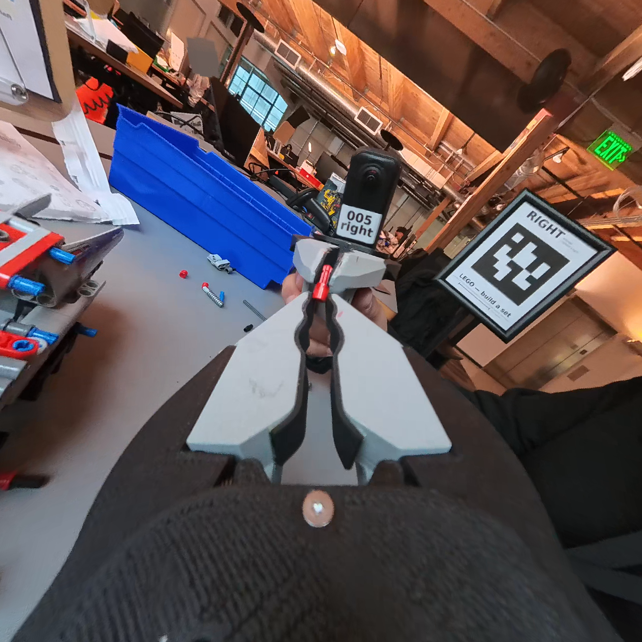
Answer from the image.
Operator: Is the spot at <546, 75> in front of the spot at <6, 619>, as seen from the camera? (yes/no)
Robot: No.
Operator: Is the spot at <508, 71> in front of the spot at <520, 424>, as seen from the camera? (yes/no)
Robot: No.
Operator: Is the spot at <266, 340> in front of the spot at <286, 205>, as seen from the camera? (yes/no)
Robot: Yes.
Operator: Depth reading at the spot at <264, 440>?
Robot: 66 millimetres.
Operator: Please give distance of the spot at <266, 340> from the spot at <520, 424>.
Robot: 387 millimetres.
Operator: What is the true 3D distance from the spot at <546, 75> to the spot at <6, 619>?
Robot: 4246 millimetres.
